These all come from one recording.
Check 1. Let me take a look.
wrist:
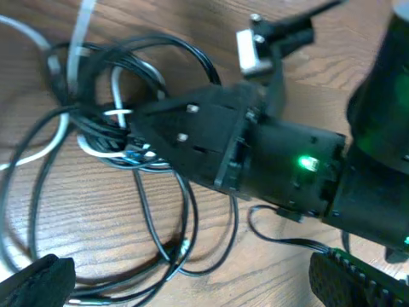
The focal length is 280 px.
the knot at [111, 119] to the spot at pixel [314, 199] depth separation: 2.4in
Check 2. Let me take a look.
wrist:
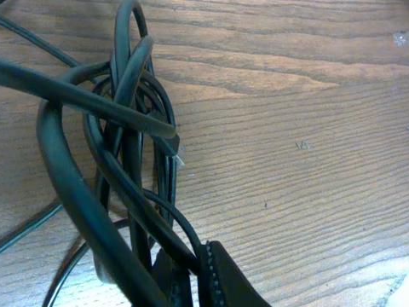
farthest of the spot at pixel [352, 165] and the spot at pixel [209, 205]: The spot at pixel [352, 165]
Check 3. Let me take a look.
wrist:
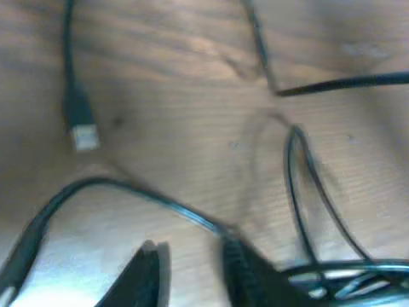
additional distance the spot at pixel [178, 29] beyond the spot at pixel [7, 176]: 2.3in
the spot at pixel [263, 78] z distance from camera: 9.0in
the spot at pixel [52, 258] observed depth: 5.5in
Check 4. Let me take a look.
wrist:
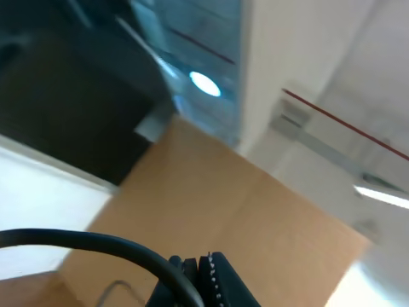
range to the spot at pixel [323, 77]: 97.2in
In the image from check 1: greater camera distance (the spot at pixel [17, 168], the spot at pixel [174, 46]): The spot at pixel [174, 46]
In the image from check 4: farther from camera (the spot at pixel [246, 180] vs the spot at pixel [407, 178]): The spot at pixel [407, 178]
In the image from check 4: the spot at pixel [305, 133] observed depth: 120.0in
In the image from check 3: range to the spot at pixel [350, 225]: 11.1in
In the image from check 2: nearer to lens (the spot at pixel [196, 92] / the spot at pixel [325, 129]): The spot at pixel [196, 92]
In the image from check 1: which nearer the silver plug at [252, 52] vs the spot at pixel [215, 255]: The silver plug at [252, 52]
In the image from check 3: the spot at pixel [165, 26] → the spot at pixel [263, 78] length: 3.5in
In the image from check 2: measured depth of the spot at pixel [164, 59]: 7.6in
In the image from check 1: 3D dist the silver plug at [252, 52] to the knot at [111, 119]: 4.7in
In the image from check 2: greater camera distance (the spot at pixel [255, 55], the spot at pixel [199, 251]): The spot at pixel [255, 55]
